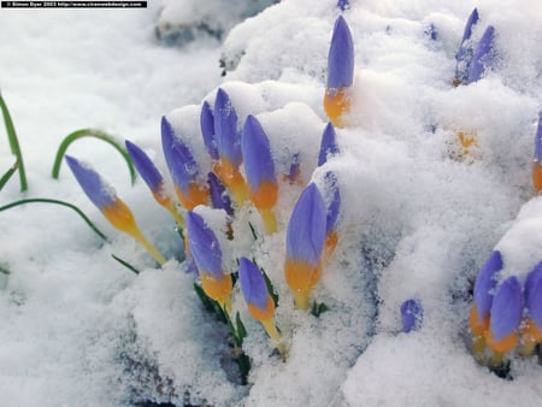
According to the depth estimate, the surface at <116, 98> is 538 mm from the camera.
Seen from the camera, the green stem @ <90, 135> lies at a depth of 423 mm.
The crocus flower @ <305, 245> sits 307 mm from the camera.
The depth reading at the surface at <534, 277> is 282 mm.
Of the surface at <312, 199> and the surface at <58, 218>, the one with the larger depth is the surface at <58, 218>.
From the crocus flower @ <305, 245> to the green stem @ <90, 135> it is 152 mm.
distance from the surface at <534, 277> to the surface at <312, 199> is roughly 68 mm
